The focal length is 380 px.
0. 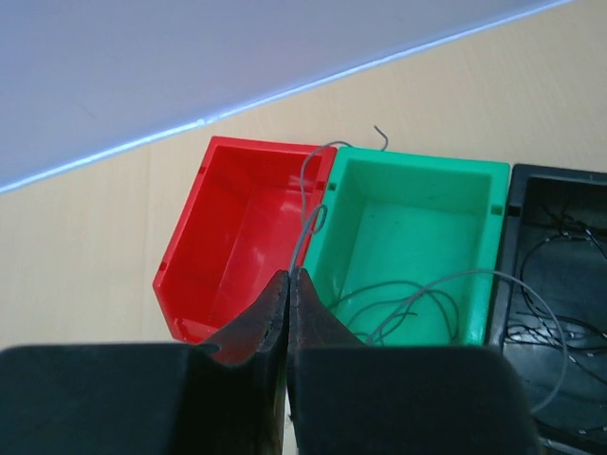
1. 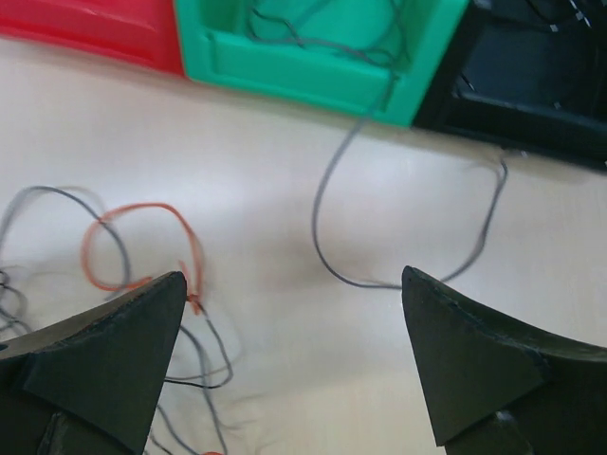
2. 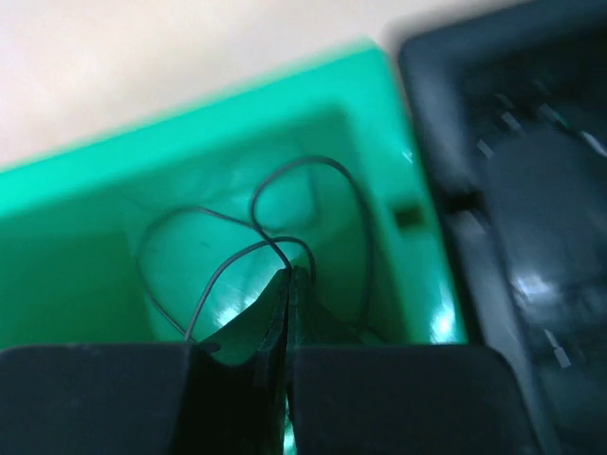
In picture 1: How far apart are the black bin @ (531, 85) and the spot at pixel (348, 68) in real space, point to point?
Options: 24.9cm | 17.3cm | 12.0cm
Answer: 12.0cm
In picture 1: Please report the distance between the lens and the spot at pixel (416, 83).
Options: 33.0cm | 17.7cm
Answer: 17.7cm
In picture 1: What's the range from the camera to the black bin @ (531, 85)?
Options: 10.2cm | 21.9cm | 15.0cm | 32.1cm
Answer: 21.9cm
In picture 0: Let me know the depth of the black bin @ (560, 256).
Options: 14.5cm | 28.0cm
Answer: 28.0cm
